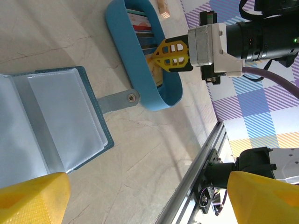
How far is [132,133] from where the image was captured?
0.270m

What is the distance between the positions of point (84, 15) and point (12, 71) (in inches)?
5.19

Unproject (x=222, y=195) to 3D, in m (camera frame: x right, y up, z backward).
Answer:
(0.216, -0.235, -0.518)

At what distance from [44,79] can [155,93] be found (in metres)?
0.148

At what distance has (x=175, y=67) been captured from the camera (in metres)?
0.283

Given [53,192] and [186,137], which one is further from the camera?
[186,137]

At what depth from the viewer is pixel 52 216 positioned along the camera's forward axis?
78 mm

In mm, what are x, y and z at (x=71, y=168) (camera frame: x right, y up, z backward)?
(-72, -53, -173)

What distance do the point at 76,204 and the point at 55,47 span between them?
0.166 m

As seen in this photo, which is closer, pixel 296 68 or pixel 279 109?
pixel 296 68

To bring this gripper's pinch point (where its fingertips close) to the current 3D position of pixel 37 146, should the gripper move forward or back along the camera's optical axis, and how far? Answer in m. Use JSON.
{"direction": "forward", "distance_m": 0.060}

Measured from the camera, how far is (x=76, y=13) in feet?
0.765

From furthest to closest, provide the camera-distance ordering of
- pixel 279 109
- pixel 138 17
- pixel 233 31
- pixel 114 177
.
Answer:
pixel 279 109 > pixel 138 17 > pixel 233 31 > pixel 114 177

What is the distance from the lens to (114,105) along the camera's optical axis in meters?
0.226

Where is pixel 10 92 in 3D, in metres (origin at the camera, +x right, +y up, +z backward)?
(-0.109, 0.016, -0.145)

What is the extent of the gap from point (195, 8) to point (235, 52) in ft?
1.692

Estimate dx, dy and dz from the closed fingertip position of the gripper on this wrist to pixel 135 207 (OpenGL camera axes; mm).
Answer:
(-16, -91, -151)

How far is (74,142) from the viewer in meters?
0.182

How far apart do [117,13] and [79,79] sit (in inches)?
4.52

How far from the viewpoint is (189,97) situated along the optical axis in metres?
0.492

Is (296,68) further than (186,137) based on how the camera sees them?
Yes

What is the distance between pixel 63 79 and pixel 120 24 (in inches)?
4.77

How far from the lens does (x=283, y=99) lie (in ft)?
2.011

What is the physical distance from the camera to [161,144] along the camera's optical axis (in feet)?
1.080

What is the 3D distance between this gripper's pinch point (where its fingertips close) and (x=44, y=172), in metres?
0.107

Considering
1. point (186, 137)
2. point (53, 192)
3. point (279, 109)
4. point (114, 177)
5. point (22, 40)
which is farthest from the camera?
point (279, 109)

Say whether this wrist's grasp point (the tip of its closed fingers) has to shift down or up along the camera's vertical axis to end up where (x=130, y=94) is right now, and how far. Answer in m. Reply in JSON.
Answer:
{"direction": "up", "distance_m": 0.057}
